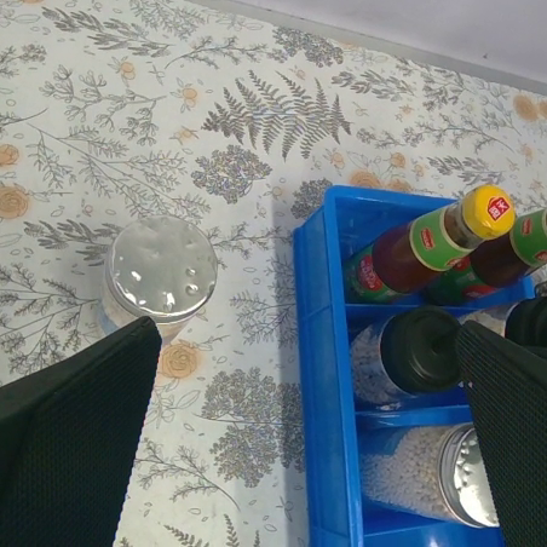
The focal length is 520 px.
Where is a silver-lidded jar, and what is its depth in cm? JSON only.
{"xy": [159, 263], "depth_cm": 27.1}
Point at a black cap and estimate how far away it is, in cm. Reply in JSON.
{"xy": [419, 334], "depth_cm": 35.9}
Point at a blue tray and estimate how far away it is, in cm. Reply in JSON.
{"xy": [358, 211], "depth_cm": 43.5}
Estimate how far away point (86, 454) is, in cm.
10.1
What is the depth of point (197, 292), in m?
0.275
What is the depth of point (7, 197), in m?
0.392
